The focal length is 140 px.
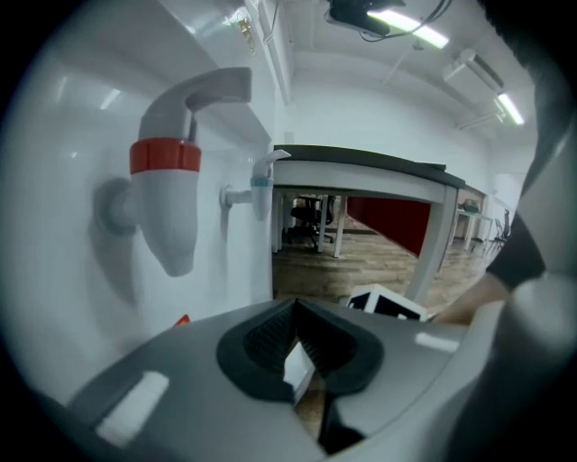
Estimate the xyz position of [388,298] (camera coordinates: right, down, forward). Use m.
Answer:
(0.083, 0.058, 0.094)

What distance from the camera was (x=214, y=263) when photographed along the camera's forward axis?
12.2 centimetres

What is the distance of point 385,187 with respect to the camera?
23.1cm

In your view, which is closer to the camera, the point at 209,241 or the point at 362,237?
the point at 209,241

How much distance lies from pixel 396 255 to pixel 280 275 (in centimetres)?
143.2

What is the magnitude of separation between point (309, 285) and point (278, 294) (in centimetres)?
24.9

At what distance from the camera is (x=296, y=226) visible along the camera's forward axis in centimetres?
233.3

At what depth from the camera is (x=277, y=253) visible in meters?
1.49

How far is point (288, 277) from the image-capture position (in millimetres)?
1059

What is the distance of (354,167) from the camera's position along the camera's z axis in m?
0.23

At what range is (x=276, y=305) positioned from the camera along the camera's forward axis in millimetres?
89

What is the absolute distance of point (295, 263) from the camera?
1.27 meters

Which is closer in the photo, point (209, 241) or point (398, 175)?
point (209, 241)

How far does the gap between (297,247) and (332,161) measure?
57.67 inches

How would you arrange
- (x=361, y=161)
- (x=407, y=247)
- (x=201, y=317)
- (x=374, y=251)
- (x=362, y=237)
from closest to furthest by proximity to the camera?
(x=201, y=317) → (x=361, y=161) → (x=407, y=247) → (x=374, y=251) → (x=362, y=237)

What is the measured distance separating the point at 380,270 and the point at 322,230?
0.72m

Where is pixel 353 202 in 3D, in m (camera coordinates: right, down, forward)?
(0.533, -0.232, 1.070)

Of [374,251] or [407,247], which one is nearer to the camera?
[407,247]

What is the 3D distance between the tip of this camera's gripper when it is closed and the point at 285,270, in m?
1.09

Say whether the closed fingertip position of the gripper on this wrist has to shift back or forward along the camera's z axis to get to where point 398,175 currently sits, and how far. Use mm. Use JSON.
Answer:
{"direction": "forward", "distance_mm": 112}

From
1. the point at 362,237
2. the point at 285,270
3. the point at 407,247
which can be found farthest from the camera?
the point at 362,237

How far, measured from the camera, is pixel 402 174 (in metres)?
0.22

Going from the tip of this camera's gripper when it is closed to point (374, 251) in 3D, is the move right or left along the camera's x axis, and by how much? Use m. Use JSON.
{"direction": "right", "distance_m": 1.067}

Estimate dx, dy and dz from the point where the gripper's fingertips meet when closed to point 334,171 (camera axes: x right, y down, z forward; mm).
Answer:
(76, -163, 128)

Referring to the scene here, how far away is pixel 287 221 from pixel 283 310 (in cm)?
198.4

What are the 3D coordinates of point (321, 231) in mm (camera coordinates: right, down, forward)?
(349, 14, 1504)

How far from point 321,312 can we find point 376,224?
732mm
